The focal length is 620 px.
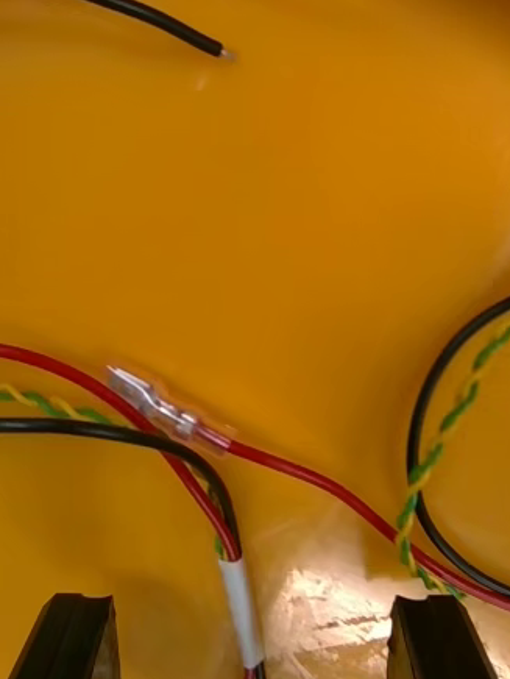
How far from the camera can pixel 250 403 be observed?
10.0cm

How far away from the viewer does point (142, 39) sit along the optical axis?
3.21 inches

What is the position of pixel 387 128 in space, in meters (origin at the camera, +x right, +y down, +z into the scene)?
(0.019, -0.030, 0.085)

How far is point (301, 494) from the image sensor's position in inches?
4.17

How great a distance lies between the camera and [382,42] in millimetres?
81

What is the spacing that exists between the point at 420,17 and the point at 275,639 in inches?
4.22

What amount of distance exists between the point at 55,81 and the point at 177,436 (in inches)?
2.21

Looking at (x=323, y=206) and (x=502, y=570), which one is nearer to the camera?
(x=323, y=206)

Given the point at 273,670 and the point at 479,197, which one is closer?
the point at 479,197

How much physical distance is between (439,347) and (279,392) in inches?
1.02

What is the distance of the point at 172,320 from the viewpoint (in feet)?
0.31

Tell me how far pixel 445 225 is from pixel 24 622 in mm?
103

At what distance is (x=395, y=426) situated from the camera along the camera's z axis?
0.10m

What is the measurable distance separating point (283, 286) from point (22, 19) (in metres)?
0.05

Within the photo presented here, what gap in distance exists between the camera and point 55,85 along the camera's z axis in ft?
0.27

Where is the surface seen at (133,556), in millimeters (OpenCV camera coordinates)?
(-22, 39, 111)

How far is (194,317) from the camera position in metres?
0.10

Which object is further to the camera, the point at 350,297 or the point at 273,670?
the point at 273,670

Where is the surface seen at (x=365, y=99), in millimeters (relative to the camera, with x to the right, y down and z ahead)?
(15, -33, 84)

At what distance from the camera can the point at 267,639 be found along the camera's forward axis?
0.12 meters
